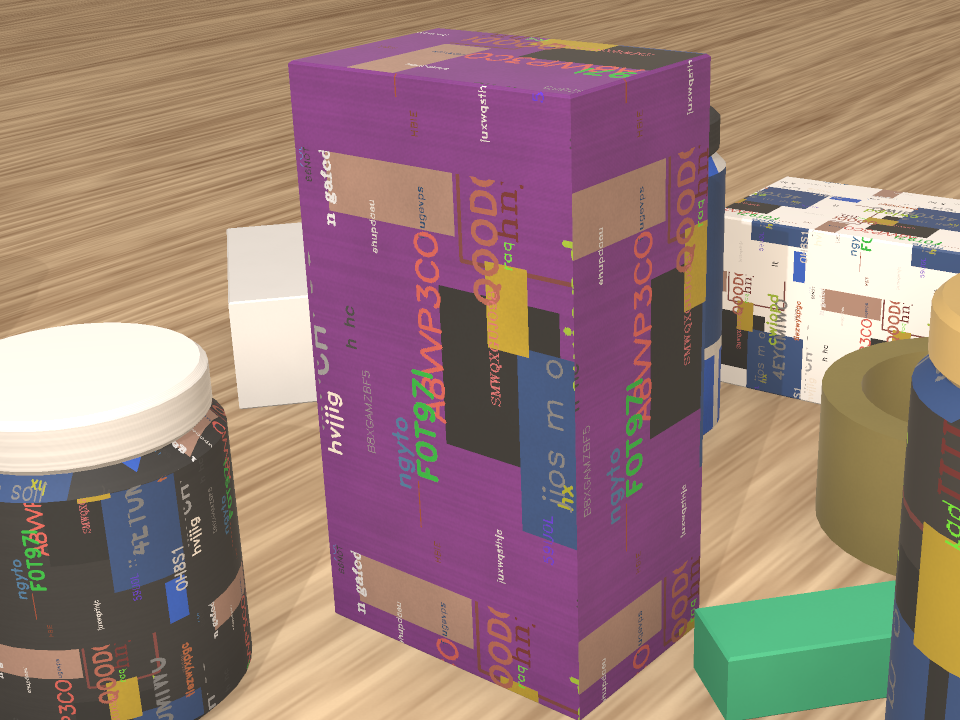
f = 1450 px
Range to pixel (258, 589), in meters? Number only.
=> 0.478
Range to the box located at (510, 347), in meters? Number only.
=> 0.376
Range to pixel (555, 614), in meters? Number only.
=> 0.396
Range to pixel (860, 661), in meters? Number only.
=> 0.402
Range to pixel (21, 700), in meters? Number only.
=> 0.388
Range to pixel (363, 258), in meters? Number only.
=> 0.402
